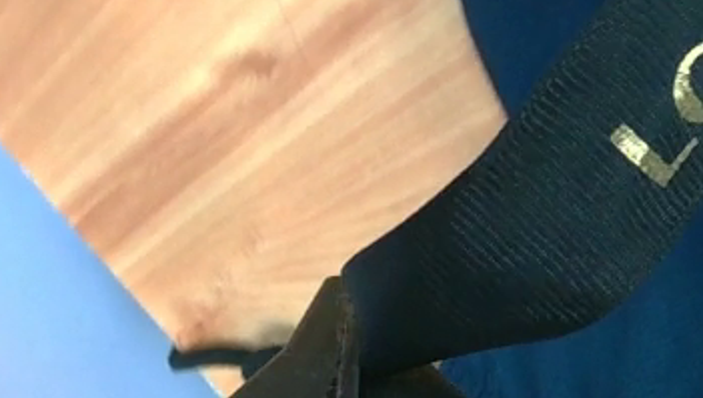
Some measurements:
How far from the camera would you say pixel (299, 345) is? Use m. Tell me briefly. The distance between the lens and pixel (299, 345) is 0.116m.
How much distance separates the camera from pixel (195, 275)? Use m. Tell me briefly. In camera coordinates, pixel (195, 275) has a depth of 0.291m.
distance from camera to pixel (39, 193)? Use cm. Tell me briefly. Pixel (39, 193) has a depth from the camera of 32.3cm.
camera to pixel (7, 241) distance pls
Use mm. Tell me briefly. Seen from the camera, pixel (7, 241) lies at a depth of 317mm.
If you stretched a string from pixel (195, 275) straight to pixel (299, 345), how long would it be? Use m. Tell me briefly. Pixel (195, 275) and pixel (299, 345) are 0.181m apart.
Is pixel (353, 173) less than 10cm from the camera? no
